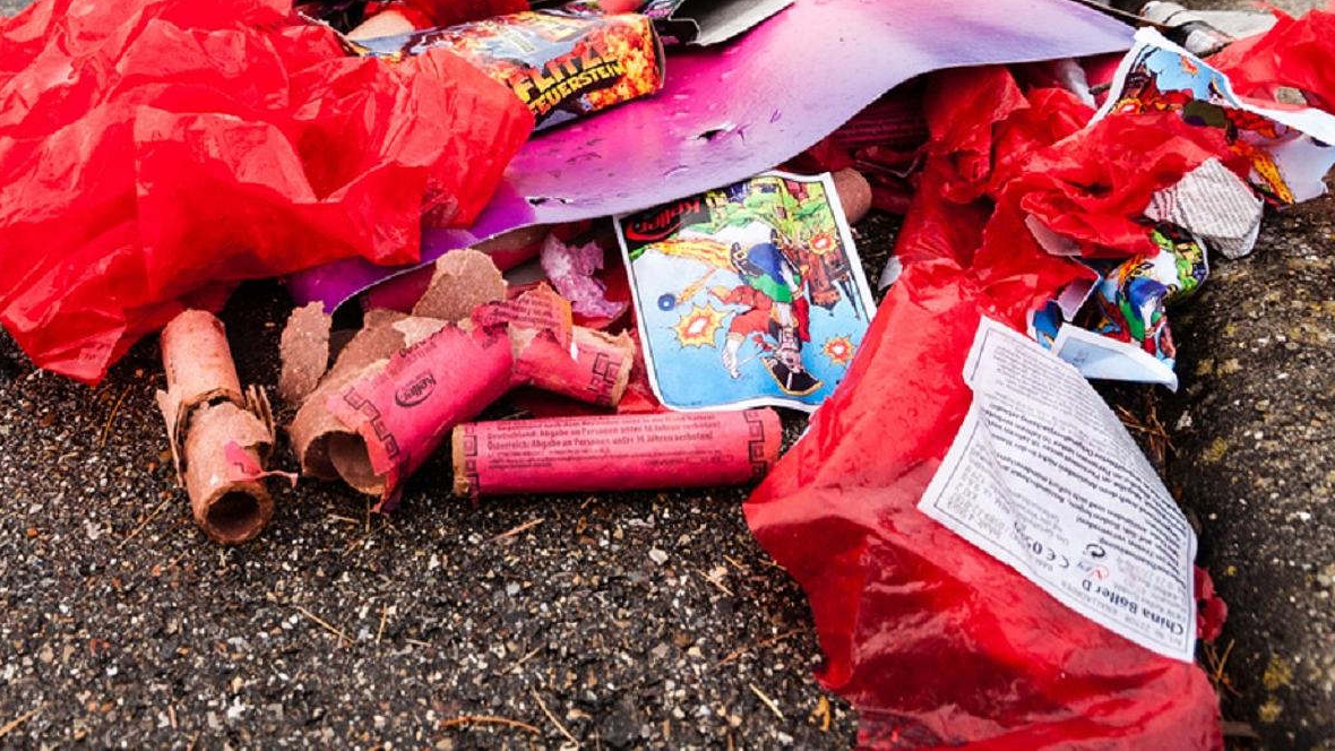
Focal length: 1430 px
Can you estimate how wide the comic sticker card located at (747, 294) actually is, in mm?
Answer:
Roughly 76mm.
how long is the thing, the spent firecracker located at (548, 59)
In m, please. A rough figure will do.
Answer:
I make the spent firecracker located at (548, 59) about 0.12m.
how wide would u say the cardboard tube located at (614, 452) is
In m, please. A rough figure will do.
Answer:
The cardboard tube located at (614, 452): about 0.02m.
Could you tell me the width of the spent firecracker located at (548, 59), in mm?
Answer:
roughly 42mm
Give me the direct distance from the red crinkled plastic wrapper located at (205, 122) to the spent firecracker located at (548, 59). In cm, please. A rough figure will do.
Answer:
Looks like 13cm.
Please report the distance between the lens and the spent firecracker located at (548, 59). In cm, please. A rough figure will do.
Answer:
It's roughly 52cm from the lens.
